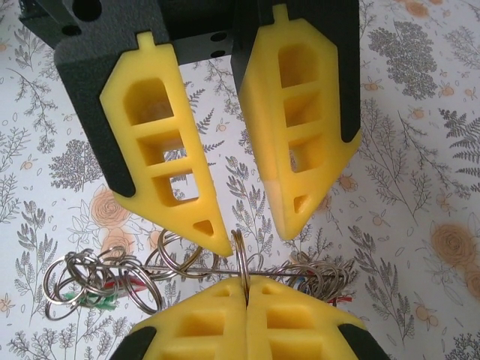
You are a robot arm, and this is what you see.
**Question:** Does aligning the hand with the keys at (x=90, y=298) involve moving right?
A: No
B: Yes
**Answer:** A

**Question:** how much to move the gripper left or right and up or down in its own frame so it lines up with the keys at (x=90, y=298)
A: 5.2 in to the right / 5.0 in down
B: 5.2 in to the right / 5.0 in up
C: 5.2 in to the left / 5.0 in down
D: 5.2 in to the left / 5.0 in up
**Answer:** C

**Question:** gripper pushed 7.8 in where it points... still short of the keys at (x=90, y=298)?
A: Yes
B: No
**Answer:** B

